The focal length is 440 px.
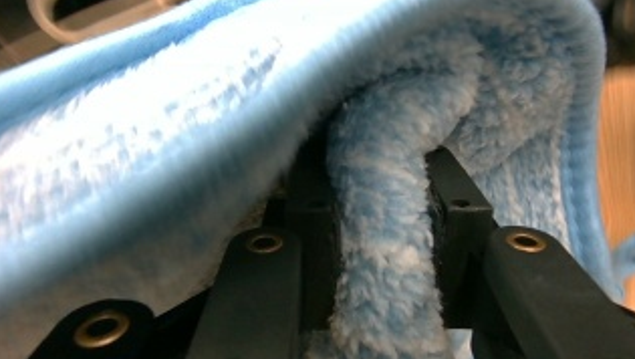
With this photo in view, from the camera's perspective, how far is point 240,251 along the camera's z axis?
73mm

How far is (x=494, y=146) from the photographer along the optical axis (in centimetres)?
10.7

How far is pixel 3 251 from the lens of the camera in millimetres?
77

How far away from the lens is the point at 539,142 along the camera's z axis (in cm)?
11.6

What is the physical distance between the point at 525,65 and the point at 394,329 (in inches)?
2.56

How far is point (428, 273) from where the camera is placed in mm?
79

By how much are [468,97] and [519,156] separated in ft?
0.108

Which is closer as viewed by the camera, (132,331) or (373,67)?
(132,331)

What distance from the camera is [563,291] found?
62 millimetres

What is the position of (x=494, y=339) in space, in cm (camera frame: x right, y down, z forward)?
(3.0, 2.7, 7.2)

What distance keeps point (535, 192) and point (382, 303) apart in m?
0.066

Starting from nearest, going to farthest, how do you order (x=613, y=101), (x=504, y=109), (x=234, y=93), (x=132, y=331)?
(x=132, y=331) < (x=234, y=93) < (x=504, y=109) < (x=613, y=101)

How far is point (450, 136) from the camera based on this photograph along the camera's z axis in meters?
0.102

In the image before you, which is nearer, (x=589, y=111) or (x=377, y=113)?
(x=377, y=113)

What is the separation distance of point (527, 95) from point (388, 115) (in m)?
0.036

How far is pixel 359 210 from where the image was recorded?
8.3cm

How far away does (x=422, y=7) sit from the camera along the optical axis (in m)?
0.082

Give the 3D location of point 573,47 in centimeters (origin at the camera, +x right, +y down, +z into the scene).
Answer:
(5.8, -3.0, 9.6)

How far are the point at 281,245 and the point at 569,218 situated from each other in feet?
0.297

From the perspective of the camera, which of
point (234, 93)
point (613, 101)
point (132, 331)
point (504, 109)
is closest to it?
point (132, 331)

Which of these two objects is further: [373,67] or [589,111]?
[589,111]

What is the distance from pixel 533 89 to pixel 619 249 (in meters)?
0.146

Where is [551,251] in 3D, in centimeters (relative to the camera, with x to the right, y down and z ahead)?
(3.9, 1.2, 7.1)
